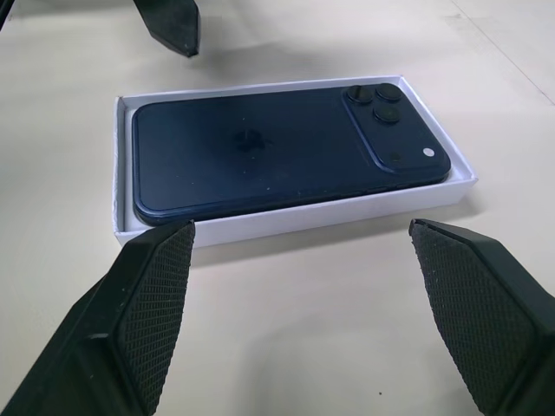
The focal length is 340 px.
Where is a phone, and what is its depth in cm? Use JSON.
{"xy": [238, 155], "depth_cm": 17.3}
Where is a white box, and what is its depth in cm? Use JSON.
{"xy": [244, 227], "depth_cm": 16.0}
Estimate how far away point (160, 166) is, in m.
0.167
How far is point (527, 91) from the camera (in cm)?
26.8
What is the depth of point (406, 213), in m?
0.188
